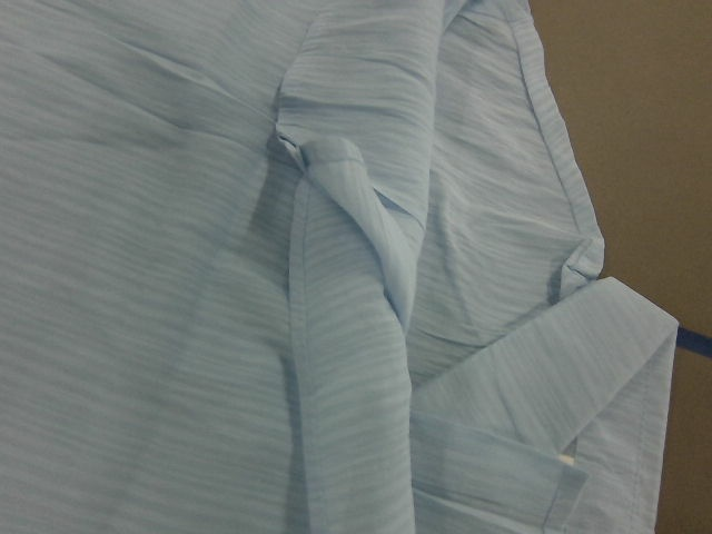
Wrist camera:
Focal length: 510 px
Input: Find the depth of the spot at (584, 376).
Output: around 0.224m
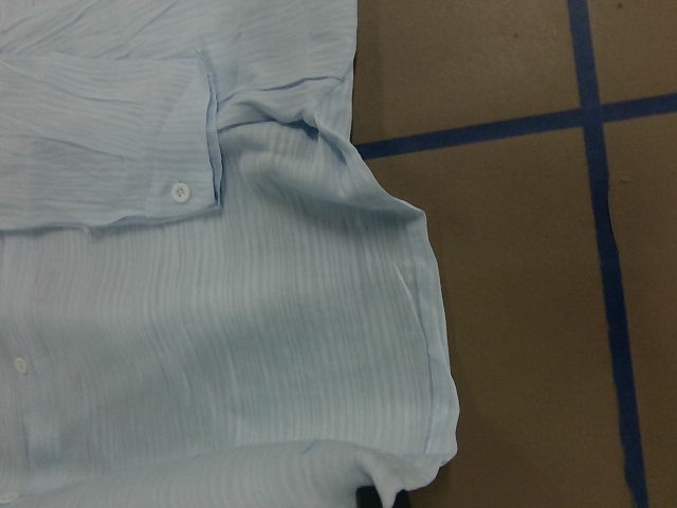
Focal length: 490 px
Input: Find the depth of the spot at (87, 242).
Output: around 0.332m
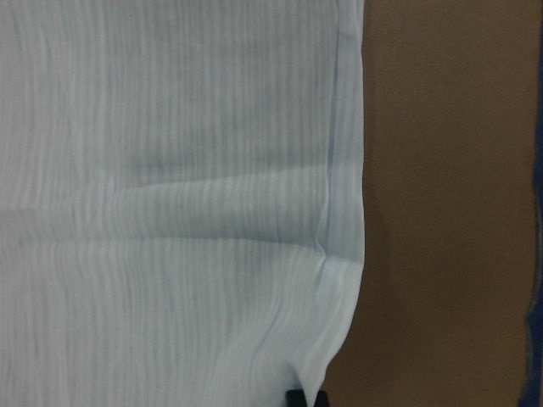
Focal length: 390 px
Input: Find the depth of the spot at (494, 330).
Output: around 0.185m
